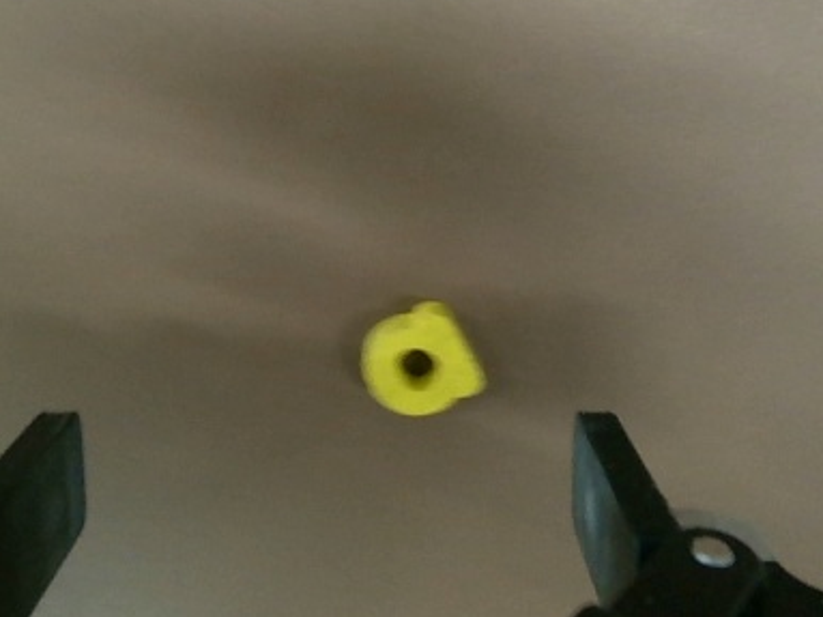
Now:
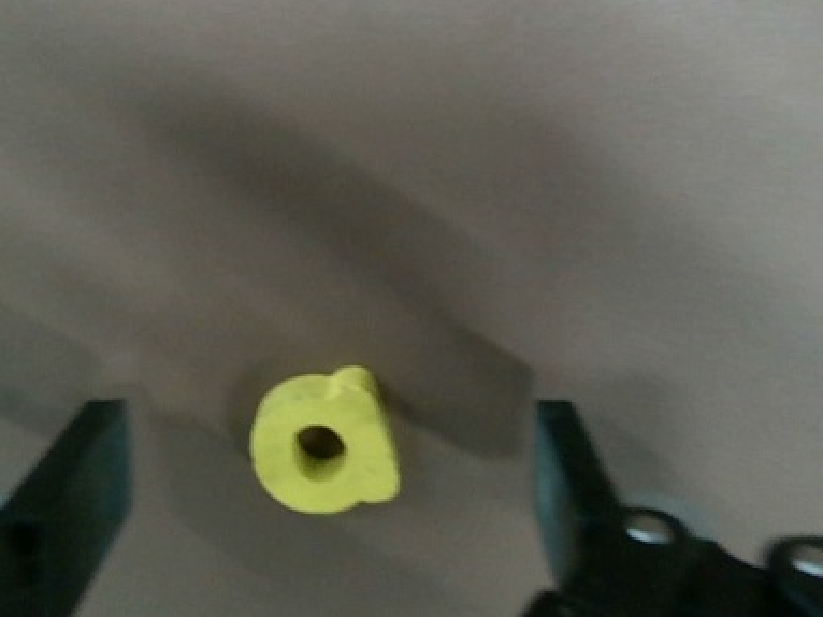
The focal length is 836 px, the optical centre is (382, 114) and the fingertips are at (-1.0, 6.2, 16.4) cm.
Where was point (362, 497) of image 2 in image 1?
[458, 395]
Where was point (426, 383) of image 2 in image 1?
[497, 308]
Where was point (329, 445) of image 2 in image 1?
[425, 361]
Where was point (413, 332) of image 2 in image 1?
[477, 275]
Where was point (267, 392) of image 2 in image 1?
[367, 329]
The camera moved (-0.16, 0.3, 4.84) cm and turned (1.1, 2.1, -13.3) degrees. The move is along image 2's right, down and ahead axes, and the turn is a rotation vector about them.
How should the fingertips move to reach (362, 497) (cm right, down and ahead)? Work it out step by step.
Match in image 1: (458, 395)
Lens distortion: small
Corrected for the turn = (458, 395) rotated by (-1.1, -2.1, 13.3) degrees = (359, 419)
Disparity in y = 419 - 497 = -78 px
Pixels from centre = 419 - 114 = 305 px
Depth = (focal length * move down - pixels from centre * move ahead) / disparity = (836 * 0.3 - 305 * 4.84) / (-78) = (250.8 - 1476.2) / (-78) = -1225.4 / (-78) = 15.7 cm
Right of the camera = (x - centre x) * depth / focal length = (362 - 382) * 15.7 / 836 = -0.4 cm
Down from the camera = (y - centre y) * depth / focal length = (497 - 114) * 15.7 / 836 = 7.2 cm
From the fingertips = (right, down, depth) - fingertips = (-0.4, 7.2, 15.7) - (-1.0, 6.2, 16.4) = (0.6, 1.0, -0.7) cm
Between the fingers? maybe
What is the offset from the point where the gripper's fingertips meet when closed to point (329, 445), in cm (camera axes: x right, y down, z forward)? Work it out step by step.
Match in image 1: (425, 361)
Lens distortion: small
Corrected for the turn = (425, 361) rotated by (-1.1, -2.1, 13.3) degrees = (335, 378)
Disparity in y = 378 - 445 = -67 px
Pixels from centre = 378 - 114 = 264 px
Depth = (focal length * move down - pixels from centre * move ahead) / disparity = (836 * 0.3 - 264 * 4.84) / (-67) = (250.8 - 1277.76) / (-67) = -1026.96 / (-67) = 15.3 cm
Right of the camera = (x - centre x) * depth / focal length = (329 - 382) * 15.3 / 836 = -1.0 cm
Down from the camera = (y - centre y) * depth / focal length = (445 - 114) * 15.3 / 836 = 6.1 cm
From the fingertips = (right, down, depth) - fingertips = (-1.0, 6.1, 15.3) - (-1.0, 6.2, 16.4) = (0.0, -0.1, -1.1) cm
Between the fingers? yes
